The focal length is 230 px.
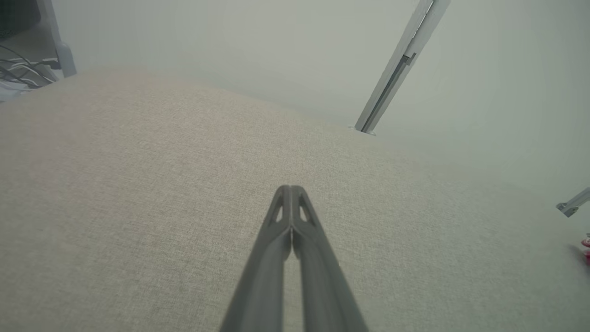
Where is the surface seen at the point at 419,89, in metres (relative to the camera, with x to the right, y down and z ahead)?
(0.377, -0.208, 0.673)

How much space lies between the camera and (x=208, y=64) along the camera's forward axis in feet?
2.150

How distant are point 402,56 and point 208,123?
0.559 m

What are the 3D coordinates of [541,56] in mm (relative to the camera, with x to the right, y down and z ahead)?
(678, -277, 576)

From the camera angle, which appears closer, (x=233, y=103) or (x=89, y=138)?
(x=89, y=138)

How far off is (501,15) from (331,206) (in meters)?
0.687

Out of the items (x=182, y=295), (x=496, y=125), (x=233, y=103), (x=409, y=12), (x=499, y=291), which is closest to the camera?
(x=182, y=295)

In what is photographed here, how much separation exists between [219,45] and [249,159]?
492 mm

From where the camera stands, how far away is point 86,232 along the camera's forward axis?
0.533ft

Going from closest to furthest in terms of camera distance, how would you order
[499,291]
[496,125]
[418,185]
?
[499,291] < [418,185] < [496,125]

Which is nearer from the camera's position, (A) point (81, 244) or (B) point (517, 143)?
(A) point (81, 244)

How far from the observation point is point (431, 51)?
60.5 centimetres

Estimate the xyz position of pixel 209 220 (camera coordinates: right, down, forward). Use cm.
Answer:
(-7.2, 5.3, 19.6)

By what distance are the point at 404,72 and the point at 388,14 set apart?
164 millimetres

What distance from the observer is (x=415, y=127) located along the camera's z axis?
0.749 meters

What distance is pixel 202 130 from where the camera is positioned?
0.293 meters

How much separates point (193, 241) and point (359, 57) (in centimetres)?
61.8

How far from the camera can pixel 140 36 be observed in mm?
615

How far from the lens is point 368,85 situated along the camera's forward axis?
26.37 inches

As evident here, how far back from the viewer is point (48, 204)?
6.63 inches

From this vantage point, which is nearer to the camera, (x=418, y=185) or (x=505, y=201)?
(x=418, y=185)

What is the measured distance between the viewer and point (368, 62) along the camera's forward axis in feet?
2.059

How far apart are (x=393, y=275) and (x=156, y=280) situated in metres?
0.194
